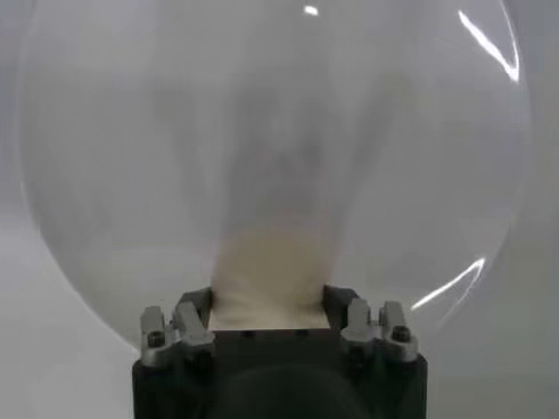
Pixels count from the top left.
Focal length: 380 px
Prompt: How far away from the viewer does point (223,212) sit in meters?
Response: around 0.249 m

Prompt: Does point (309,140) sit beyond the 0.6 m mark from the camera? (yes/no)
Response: no

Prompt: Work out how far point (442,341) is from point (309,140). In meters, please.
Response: around 0.183 m

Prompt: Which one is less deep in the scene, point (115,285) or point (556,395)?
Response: point (115,285)

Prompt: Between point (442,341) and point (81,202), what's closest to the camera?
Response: point (81,202)

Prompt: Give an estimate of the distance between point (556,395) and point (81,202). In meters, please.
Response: around 0.390 m

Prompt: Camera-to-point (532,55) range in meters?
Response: around 0.280 m

